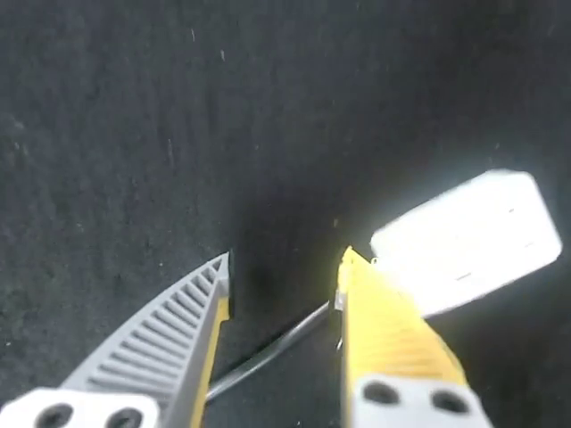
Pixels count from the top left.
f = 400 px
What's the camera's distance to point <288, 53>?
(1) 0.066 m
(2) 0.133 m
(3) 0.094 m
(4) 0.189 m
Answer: 2
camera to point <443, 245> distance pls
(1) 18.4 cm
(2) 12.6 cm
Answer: 2
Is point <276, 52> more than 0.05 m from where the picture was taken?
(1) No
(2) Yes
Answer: 2
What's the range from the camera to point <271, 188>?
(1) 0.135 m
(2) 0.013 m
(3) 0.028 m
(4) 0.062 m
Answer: 1
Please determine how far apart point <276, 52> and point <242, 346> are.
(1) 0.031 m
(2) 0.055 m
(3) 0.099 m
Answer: 3
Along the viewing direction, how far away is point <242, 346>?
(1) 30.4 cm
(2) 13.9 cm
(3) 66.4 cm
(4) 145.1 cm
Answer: 2
